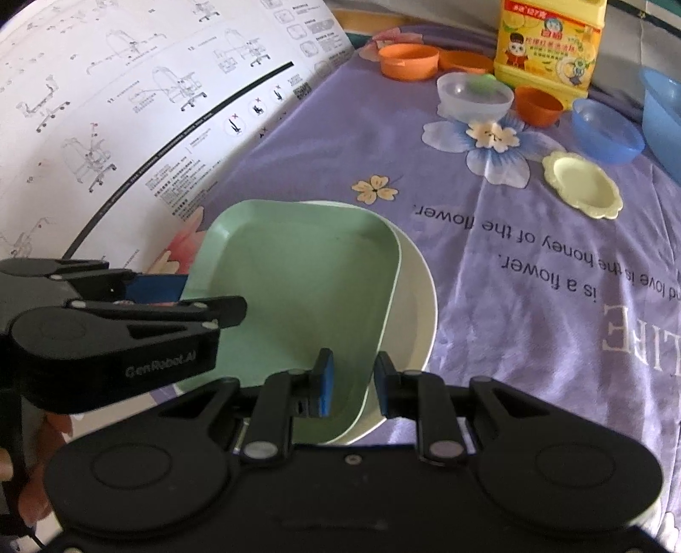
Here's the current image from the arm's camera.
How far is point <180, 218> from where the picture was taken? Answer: Depth: 31.8 centimetres.
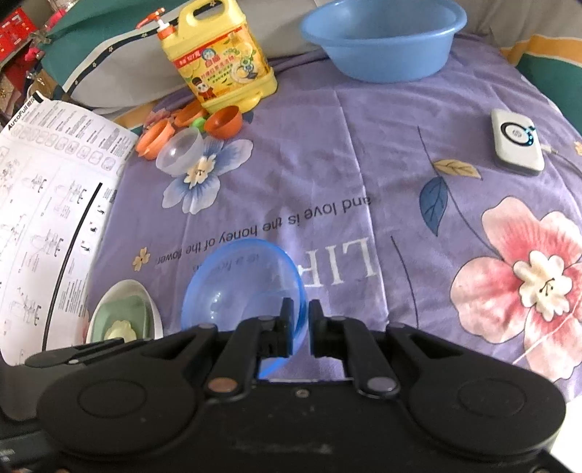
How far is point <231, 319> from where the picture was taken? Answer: Depth: 17.2 centimetres.
